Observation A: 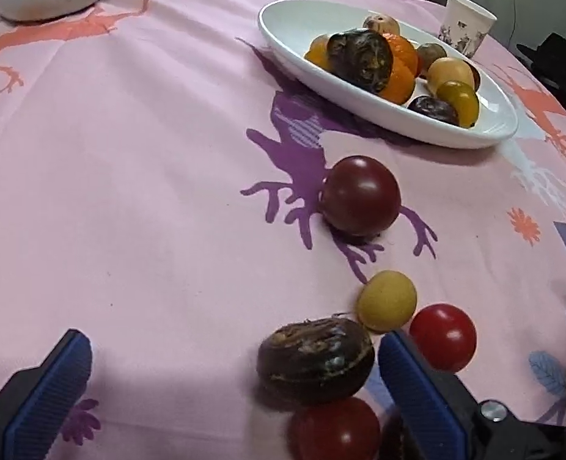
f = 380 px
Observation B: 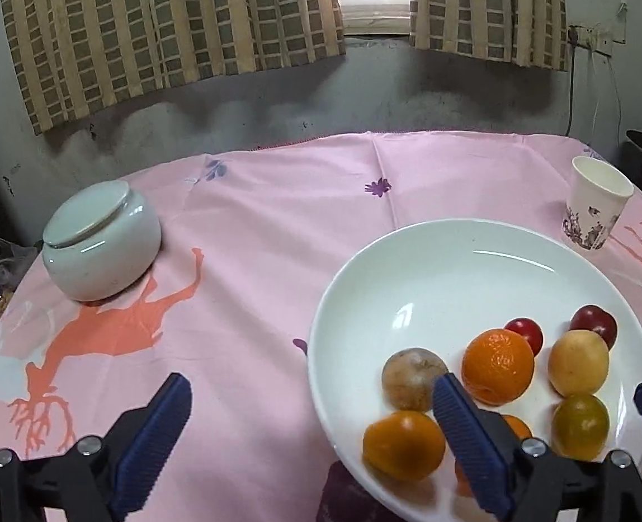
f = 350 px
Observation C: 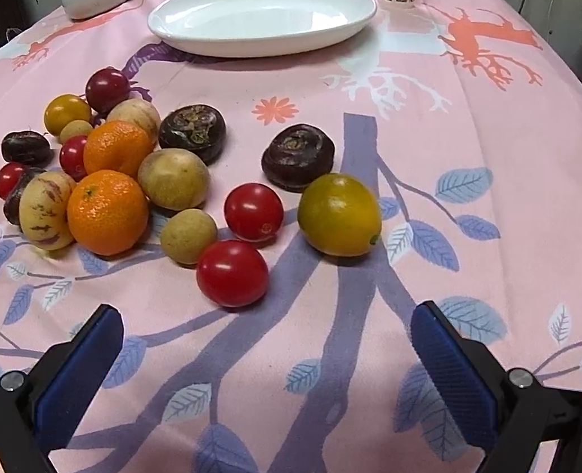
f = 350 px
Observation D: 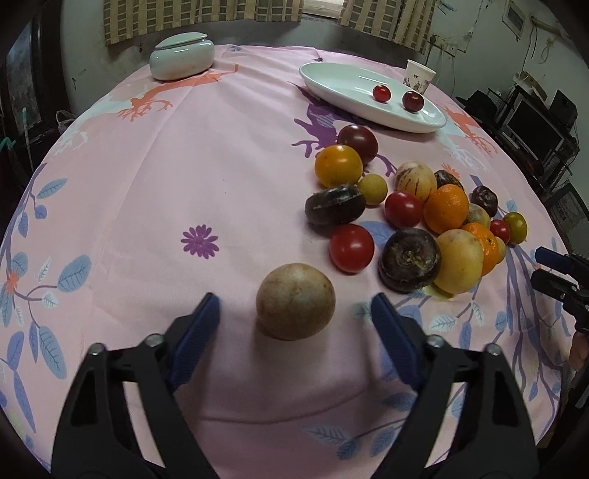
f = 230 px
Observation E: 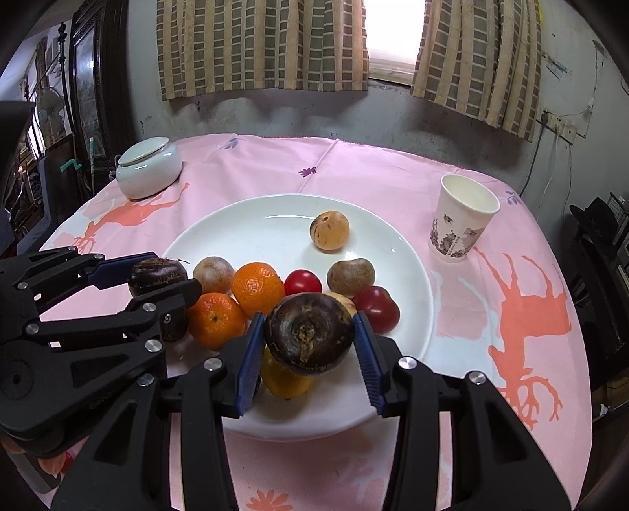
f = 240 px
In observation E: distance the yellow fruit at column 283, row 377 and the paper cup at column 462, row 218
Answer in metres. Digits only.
0.211
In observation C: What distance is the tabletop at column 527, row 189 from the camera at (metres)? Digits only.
0.189
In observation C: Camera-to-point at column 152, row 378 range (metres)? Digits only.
0.137
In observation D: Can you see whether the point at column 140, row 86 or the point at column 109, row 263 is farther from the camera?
point at column 140, row 86
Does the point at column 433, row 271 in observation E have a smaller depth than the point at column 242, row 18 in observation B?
yes
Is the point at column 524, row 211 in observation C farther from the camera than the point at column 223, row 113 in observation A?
no
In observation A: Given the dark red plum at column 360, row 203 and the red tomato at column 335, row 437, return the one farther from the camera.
dark red plum
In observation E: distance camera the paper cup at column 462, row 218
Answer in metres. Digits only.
0.202
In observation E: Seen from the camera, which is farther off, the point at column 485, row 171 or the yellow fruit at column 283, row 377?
point at column 485, row 171
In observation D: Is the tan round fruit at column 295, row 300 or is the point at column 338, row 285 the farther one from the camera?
point at column 338, row 285
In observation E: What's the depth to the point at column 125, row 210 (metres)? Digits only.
0.333
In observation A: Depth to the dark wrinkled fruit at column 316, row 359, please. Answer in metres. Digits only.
0.110
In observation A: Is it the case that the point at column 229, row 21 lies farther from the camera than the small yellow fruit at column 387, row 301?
yes
